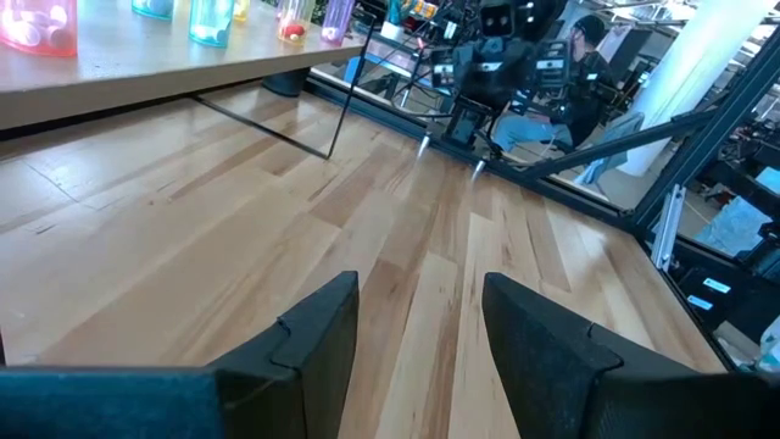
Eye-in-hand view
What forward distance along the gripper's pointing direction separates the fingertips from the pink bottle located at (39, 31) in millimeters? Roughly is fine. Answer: Looks like 57 millimeters.
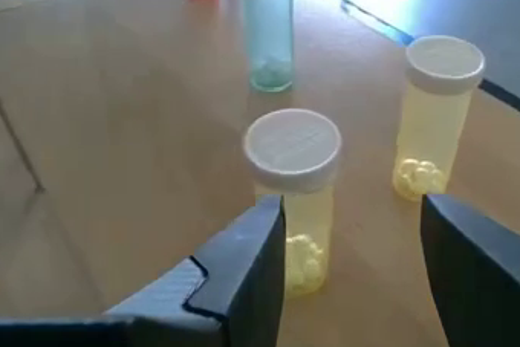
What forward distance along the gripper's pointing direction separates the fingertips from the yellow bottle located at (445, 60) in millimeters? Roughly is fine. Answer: Looks like 67 millimeters.
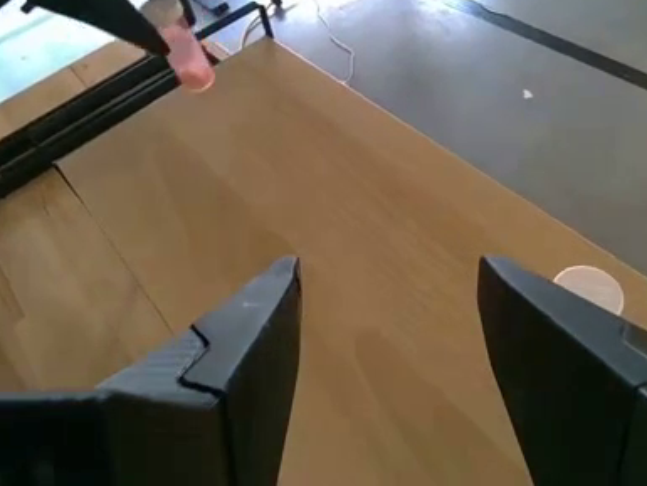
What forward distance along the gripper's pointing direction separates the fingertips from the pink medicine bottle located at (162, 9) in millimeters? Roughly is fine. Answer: Looks like 275 millimeters.
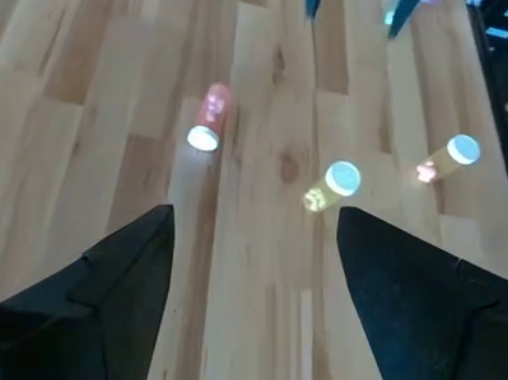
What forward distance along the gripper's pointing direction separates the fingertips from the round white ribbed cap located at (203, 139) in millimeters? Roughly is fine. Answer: Looks like 254 millimeters.
